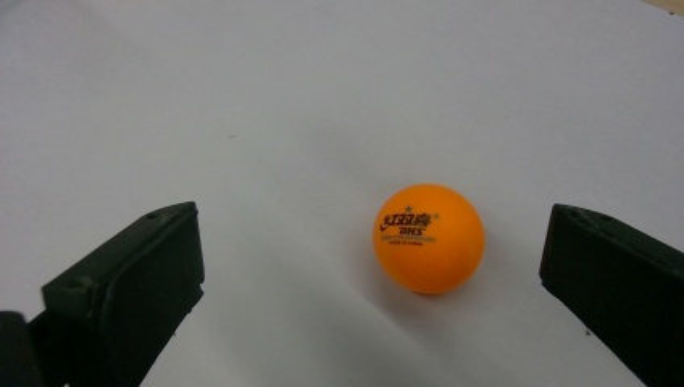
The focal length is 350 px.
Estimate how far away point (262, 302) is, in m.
0.137
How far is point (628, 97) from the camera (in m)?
0.189
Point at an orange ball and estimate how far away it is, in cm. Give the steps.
Position in the image: (428, 229)
Endpoints: (373, 238), (483, 238)
Apparent size = 483 − 373 = 110 px
True size ≈ 3.7 cm
Distance = focal length × true size / apparent size = 350 × 3.7 / 110 = 11.8 cm
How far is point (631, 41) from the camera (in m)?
0.208
